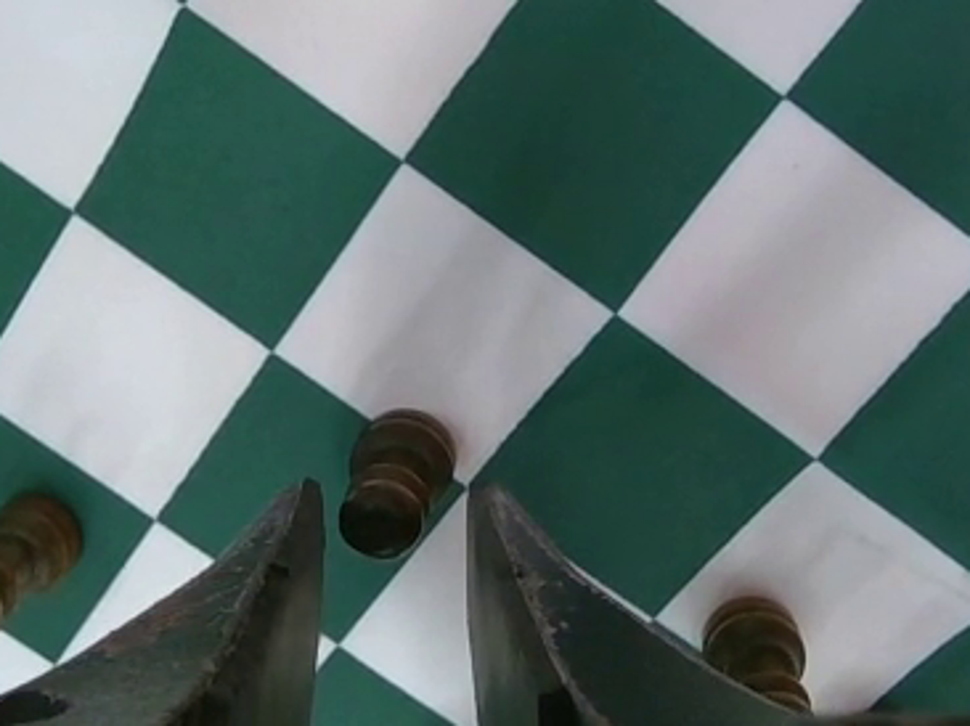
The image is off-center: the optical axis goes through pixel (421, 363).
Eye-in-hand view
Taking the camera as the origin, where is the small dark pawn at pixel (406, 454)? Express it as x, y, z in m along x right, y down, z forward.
(-0.002, 0.013, 0.153)

